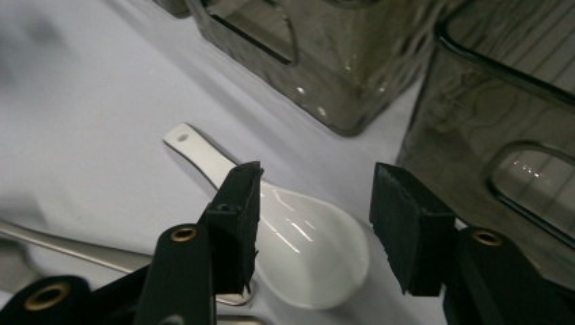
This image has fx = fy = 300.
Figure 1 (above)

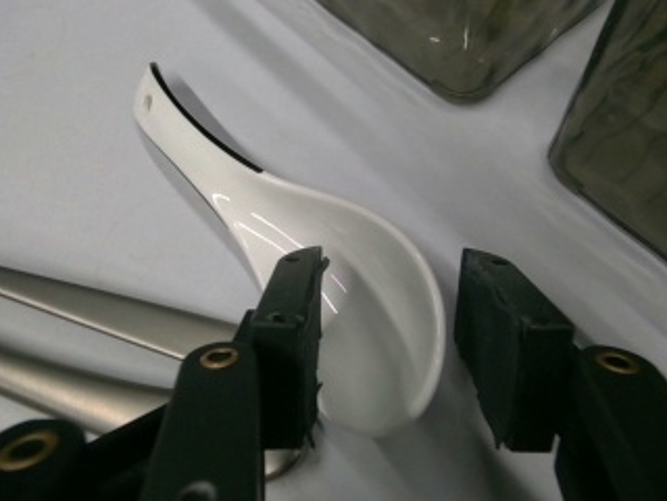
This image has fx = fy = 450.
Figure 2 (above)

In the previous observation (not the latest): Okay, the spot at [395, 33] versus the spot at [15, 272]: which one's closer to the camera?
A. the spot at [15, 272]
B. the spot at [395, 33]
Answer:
B
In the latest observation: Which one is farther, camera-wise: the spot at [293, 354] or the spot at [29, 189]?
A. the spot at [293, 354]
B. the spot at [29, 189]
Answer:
B
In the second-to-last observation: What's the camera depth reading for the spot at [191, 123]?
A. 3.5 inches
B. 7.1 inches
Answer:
B
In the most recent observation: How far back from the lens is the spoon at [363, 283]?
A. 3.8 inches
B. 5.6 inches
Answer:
A
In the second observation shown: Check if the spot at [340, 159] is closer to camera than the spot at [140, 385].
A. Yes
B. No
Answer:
B
